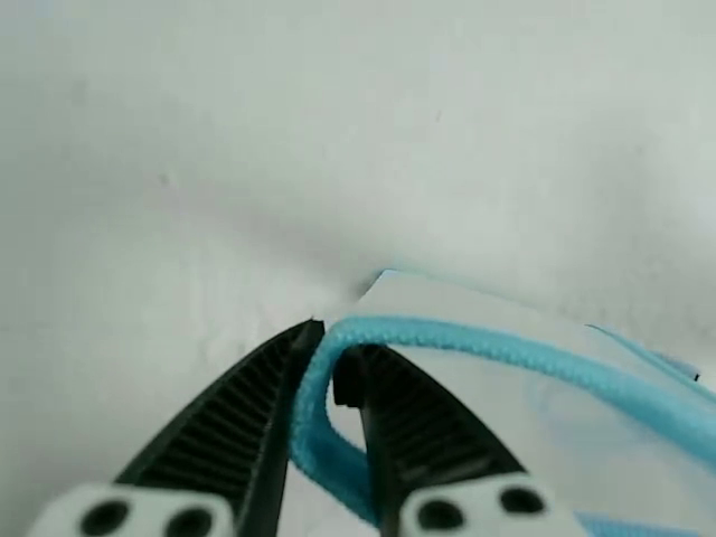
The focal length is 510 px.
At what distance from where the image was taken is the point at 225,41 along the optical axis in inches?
10.78

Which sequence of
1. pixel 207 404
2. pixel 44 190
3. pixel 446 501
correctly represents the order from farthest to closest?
pixel 44 190 > pixel 207 404 > pixel 446 501

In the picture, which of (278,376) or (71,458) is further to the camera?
(71,458)

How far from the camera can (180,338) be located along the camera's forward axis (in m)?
0.275

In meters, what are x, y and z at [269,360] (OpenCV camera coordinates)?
(-0.018, 0.023, 0.118)

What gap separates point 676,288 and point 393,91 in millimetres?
196

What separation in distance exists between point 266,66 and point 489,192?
0.460 ft

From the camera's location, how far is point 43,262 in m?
0.271

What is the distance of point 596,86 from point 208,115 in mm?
215

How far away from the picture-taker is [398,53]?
27.9 centimetres

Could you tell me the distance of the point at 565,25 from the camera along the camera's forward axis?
284mm

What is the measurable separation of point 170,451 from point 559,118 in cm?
27.3

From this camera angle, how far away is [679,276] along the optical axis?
29.1 centimetres

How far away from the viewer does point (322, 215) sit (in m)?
0.279

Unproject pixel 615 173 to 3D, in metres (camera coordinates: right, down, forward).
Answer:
(0.152, -0.049, 0.288)

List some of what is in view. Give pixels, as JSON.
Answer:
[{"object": "pouch", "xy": [503, 437]}]

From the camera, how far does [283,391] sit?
110 millimetres
